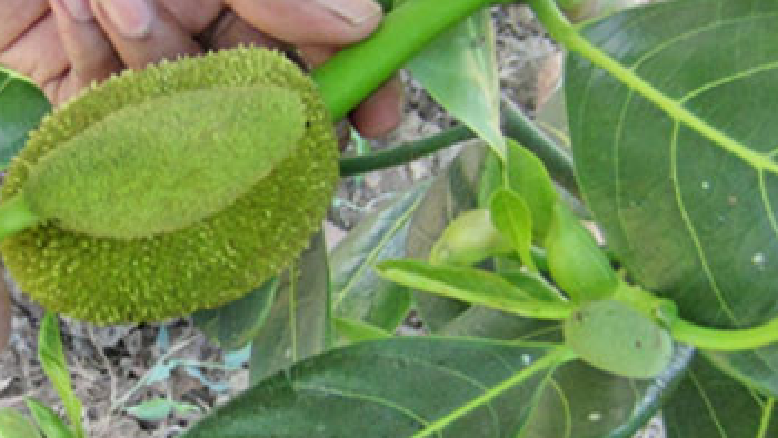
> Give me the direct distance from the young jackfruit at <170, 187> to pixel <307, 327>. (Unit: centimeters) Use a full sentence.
A straight line from the young jackfruit at <170, 187> to pixel <307, 327> would be 6.8 centimetres long.
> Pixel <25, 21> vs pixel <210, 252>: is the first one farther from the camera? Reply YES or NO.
YES
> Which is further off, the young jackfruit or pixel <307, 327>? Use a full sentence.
For the young jackfruit versus pixel <307, 327>, the deeper object is pixel <307, 327>.
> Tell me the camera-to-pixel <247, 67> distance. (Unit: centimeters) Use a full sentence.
Relative to the camera, pixel <247, 67> sits at a depth of 36.3 centimetres.
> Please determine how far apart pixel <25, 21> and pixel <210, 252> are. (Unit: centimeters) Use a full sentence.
The vector from pixel <25, 21> to pixel <210, 252> has a length of 11.6 centimetres.
